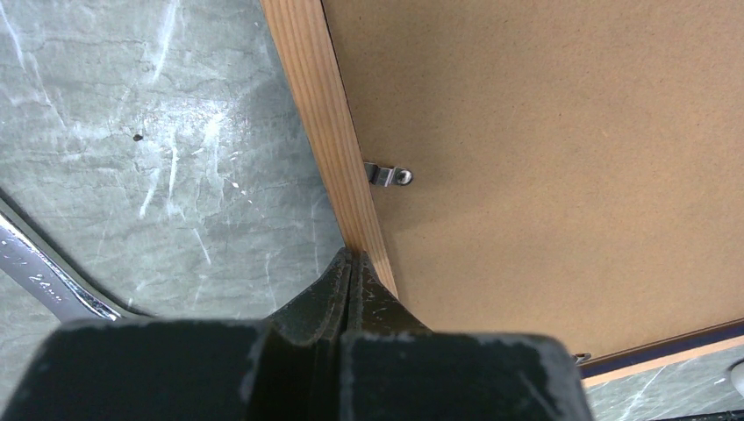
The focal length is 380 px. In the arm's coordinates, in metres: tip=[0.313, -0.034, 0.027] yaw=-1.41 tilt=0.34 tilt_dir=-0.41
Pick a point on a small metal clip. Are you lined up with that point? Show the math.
Small metal clip: at (396, 175)
Going straight down, the gripper lands at: (349, 232)
Error right in the picture ≈ 0.018 m
Error up in the picture ≈ 0.028 m
Picture right, in the arm's axes = (cos(yaw), sin(yaw)) = (cos(-1.41), sin(-1.41)) = (0.160, -0.987)
Picture up, in the arm's axes = (-sin(yaw), cos(yaw)) = (0.987, 0.160)
Move = error right × picture right + error up × picture up = 0.018 × (0.160, -0.987) + 0.028 × (0.987, 0.160) = (0.031, -0.013) m
New position = tip + move = (0.313, -0.034) + (0.031, -0.013) = (0.344, -0.047) m
Length of the move = √(0.031² + (-0.013)²) = 0.034 m
Lined up (within 0.02 m)? 0.034 ≥ 0.02, so no
